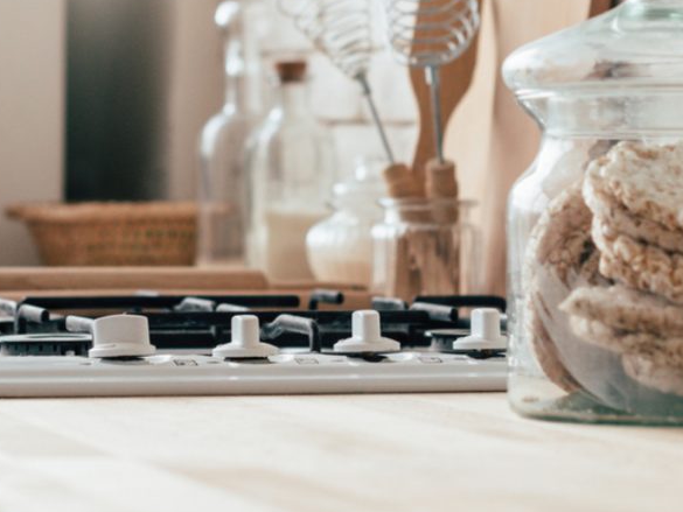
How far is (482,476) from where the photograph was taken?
965 millimetres

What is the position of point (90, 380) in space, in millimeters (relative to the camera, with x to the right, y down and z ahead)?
(-150, 75, 1354)

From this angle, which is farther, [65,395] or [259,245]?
[259,245]

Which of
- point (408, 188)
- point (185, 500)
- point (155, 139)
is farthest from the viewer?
point (155, 139)

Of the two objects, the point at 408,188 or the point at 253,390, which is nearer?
the point at 253,390

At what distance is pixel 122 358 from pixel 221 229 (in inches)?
45.8

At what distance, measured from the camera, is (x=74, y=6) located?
3270 millimetres

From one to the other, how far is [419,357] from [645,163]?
32cm

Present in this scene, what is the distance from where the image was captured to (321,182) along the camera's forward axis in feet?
7.86

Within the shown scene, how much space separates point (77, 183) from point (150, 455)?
2205 mm

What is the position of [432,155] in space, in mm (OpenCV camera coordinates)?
(85, -94, 2144)

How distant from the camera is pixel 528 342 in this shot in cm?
124

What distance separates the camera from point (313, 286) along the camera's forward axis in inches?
81.5

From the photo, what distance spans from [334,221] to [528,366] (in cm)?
86

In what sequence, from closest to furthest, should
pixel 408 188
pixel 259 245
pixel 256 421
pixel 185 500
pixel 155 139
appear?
pixel 185 500 → pixel 256 421 → pixel 408 188 → pixel 259 245 → pixel 155 139

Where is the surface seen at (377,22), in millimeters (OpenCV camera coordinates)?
(39, -253, 2468)

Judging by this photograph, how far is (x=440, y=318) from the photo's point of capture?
5.60 ft

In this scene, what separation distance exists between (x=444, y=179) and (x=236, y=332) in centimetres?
51

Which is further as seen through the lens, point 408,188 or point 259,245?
point 259,245

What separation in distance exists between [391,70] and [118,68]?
766 mm

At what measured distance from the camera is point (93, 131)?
3.19 m

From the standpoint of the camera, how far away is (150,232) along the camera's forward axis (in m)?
2.57

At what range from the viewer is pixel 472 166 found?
7.08 feet
